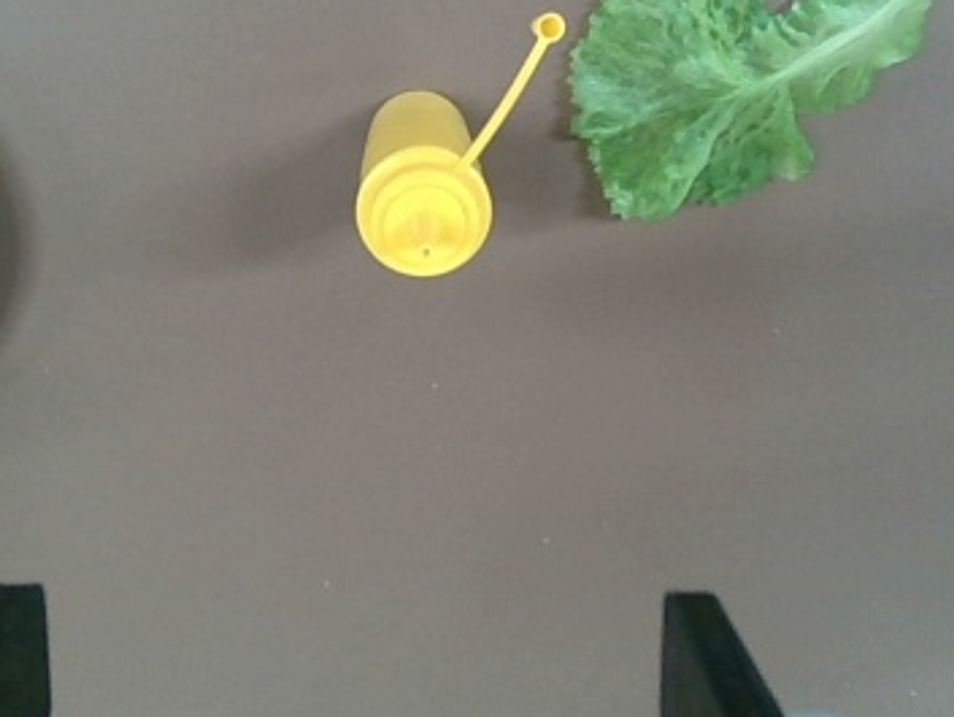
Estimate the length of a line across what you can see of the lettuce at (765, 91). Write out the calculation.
Actual size ≈ 13.7 cm
Edges: (574, 100), (871, 87)
Apparent size = √((871 − 574)² + (100 − 87)²) = 297 px
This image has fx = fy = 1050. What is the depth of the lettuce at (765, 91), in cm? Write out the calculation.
Depth = focal length × actual size / apparent size = 1050 × 13.7 / 297 = 48.4 cm
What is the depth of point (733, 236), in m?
0.523
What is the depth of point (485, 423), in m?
0.546
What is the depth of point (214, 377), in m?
0.533
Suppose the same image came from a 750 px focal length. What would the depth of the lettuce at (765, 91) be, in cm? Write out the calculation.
Depth = focal length × actual size / apparent size = 750 × 13.7 / 297 = 34.6 cm
